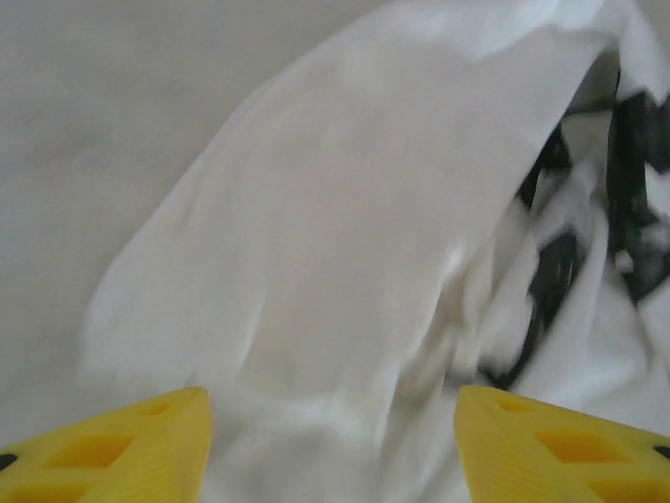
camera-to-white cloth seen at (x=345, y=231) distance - 24 centimeters
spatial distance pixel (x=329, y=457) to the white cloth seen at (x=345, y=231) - 13 centimeters
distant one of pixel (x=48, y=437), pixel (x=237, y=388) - pixel (x=237, y=388)
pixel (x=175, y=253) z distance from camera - 22 centimeters
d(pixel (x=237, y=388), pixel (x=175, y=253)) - 8 centimeters
